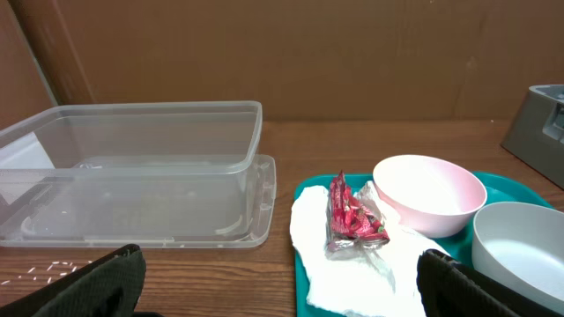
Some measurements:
claw alignment to the white napkin at (363, 285) - right 0.072 m, down 0.141 m
lateral move to align with the red snack wrapper at (355, 228) - right 0.076 m
fingers to the white napkin at (363, 285) forward along the gripper's pointing direction - 0.109 m
